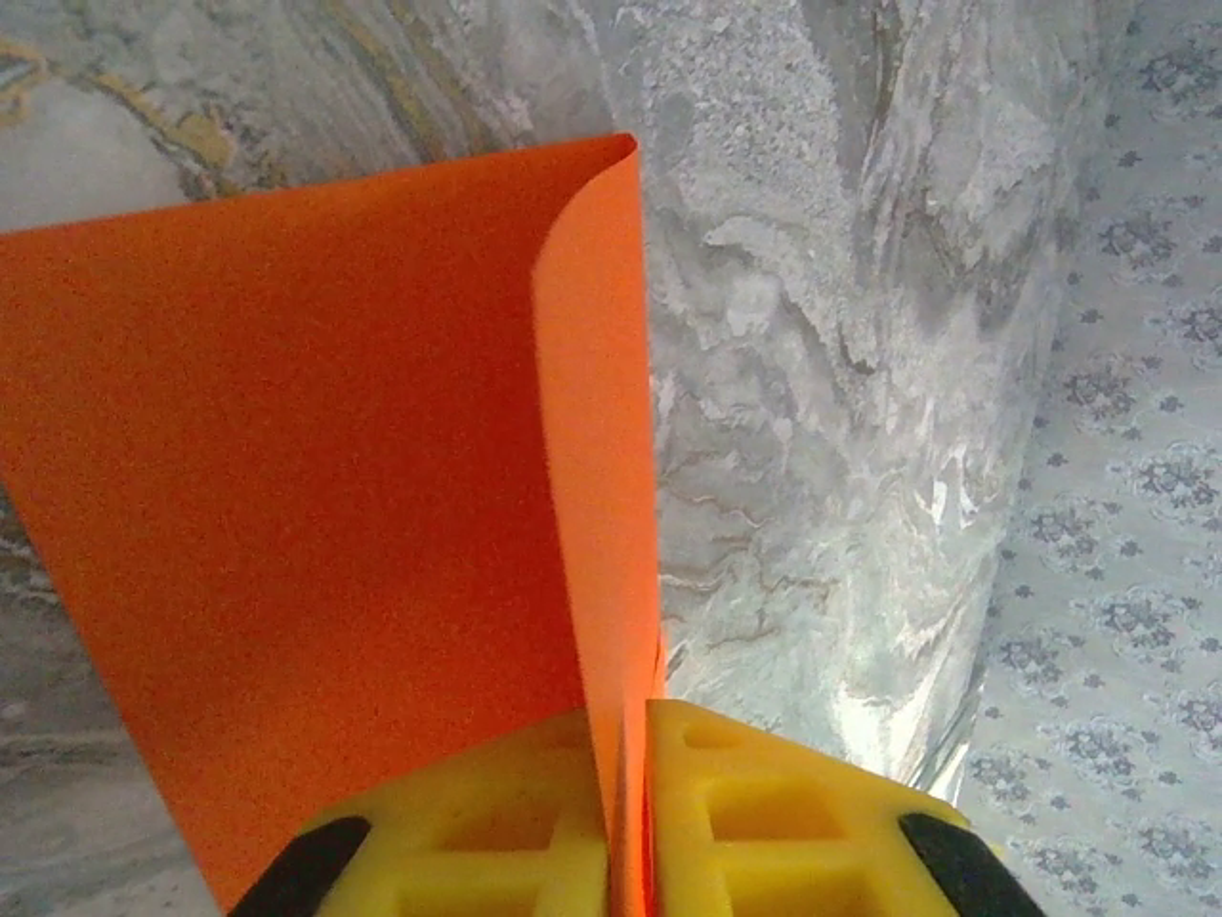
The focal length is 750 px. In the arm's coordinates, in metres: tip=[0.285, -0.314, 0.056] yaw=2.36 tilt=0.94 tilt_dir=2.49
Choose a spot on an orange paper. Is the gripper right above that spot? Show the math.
Orange paper: pixel (325, 478)
Going straight down, the gripper lands at: (489, 669)
Offset right in the image ≈ -0.018 m
Offset up in the image ≈ 0.033 m
Image right, in the arm's axes = (cos(yaw), sin(yaw)) = (cos(2.36), sin(2.36)) = (-0.710, 0.704)
Image up, in the arm's axes = (-sin(yaw), cos(yaw)) = (-0.704, -0.710)
Move = offset right × image right + offset up × image up = -0.018 × (-0.710, 0.704) + 0.033 × (-0.704, -0.710) = (-0.010, -0.036) m
New position = tip + move = (0.285, -0.314) + (-0.010, -0.036) = (0.275, -0.350) m
Distance to move = √((-0.010)² + (-0.036)²) = 0.037 m
Lined up (within 0.02 m)? 0.037 ≥ 0.02, so no
